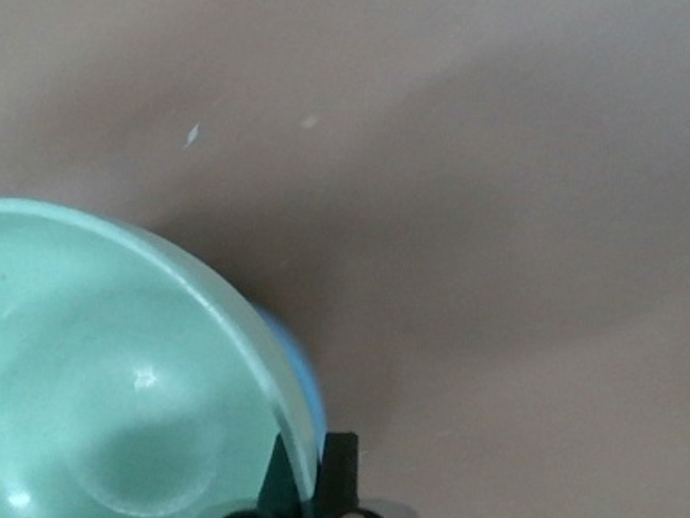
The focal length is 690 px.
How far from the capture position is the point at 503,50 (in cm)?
29.5

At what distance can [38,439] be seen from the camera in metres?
0.204

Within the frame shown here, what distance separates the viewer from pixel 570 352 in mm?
323

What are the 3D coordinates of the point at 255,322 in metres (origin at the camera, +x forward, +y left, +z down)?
(0.177, 0.023, 0.016)

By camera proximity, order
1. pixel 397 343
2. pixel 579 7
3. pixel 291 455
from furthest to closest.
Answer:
pixel 397 343, pixel 579 7, pixel 291 455

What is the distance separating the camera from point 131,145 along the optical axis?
13.09 inches

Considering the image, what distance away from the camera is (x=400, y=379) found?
34.0 cm

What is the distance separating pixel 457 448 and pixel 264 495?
8.96 inches

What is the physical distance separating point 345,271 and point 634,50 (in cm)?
16.3

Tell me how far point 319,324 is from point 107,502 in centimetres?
14.8

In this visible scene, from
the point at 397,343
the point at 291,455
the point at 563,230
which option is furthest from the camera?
the point at 397,343

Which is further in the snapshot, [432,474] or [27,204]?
[432,474]

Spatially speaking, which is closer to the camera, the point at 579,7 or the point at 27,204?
the point at 27,204

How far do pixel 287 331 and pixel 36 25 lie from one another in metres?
0.192

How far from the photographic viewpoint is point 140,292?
192mm

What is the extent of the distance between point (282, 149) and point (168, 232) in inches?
2.80

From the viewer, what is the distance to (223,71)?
1.040 ft

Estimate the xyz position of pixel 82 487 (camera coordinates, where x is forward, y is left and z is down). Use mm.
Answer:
(209, 78, 68)

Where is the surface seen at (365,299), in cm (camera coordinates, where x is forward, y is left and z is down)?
(33.3, -1.0, 1.9)

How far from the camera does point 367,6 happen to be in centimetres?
30.0

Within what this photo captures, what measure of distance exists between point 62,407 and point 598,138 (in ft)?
0.778

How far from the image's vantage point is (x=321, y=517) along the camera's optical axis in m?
0.124

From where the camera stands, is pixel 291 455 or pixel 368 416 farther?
pixel 368 416
